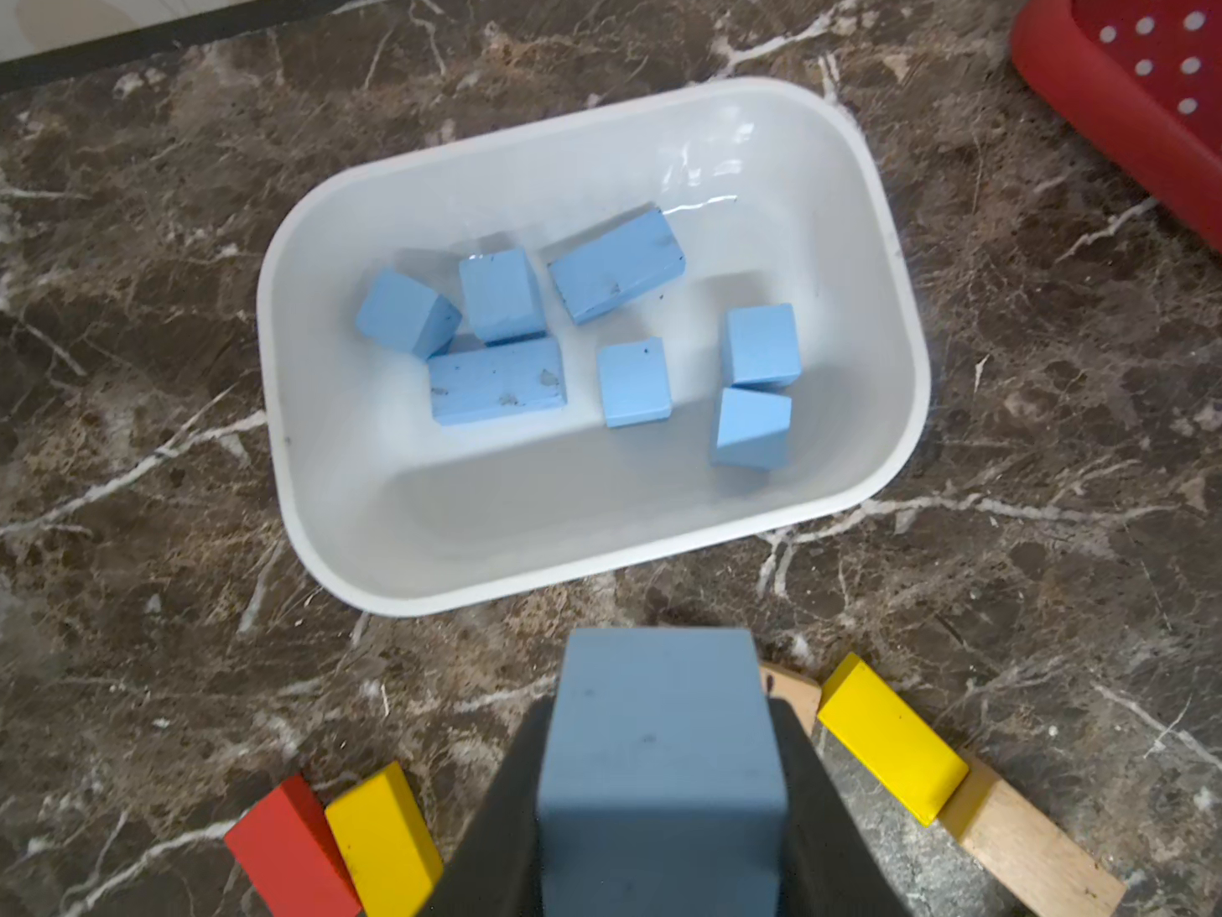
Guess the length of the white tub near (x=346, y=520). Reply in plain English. Somewhere around 9.6 inches.
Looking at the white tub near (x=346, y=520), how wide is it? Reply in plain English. Roughly 6.5 inches.
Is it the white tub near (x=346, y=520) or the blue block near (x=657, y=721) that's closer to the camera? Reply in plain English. The blue block is closest.
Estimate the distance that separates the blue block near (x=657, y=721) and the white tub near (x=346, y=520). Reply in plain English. ~7.5 inches
